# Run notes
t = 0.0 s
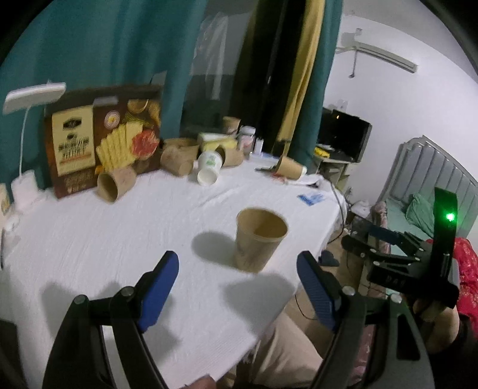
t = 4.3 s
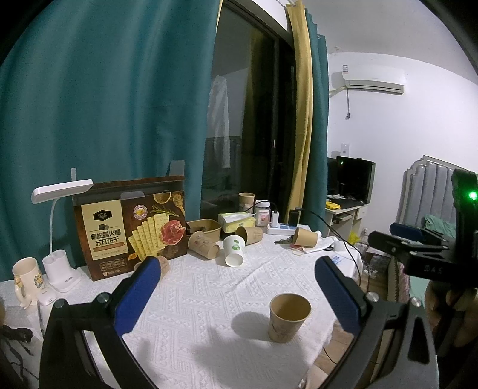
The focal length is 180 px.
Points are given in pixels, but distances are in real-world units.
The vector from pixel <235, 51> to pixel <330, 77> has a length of 1.433 metres.
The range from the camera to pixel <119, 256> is 0.414 metres.
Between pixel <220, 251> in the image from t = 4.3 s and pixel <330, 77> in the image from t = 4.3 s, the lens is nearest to pixel <220, 251> in the image from t = 4.3 s.
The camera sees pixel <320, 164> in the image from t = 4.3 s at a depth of 1.139 metres.
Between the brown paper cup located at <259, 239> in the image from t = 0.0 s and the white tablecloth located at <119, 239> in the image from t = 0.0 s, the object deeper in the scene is the white tablecloth.
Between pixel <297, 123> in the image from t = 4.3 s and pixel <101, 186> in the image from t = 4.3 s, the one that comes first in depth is pixel <101, 186> in the image from t = 4.3 s.
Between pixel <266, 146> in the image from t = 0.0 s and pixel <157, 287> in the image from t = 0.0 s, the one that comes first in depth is pixel <157, 287> in the image from t = 0.0 s.
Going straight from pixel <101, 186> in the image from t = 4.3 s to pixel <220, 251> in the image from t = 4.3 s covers 0.432 metres.
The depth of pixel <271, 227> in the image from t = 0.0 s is 0.283 metres.
